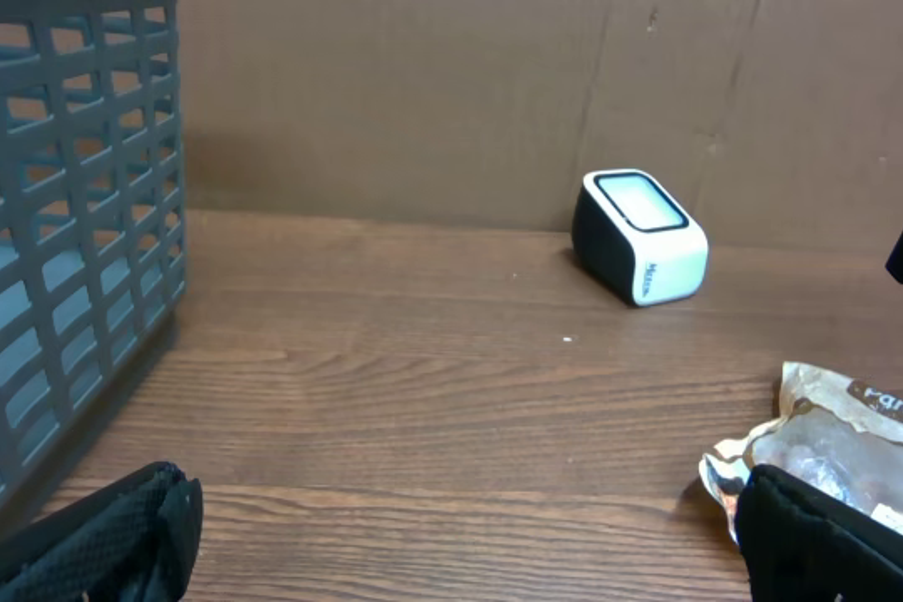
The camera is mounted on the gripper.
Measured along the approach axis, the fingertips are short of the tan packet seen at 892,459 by 16.9 centimetres.
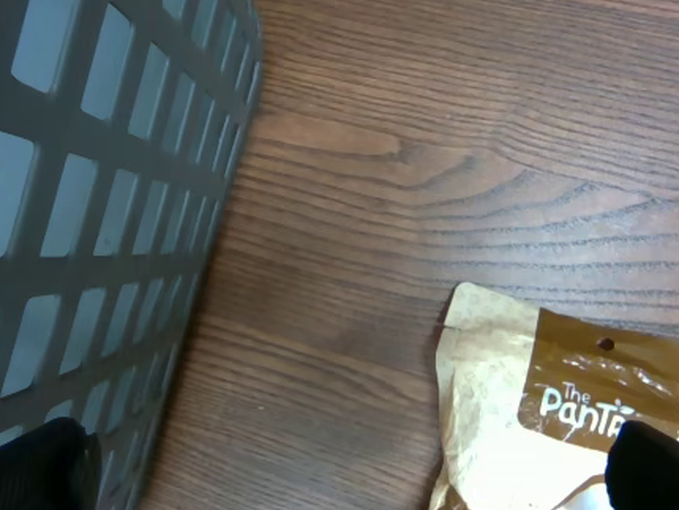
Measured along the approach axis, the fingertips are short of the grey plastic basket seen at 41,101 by 6.3 centimetres.
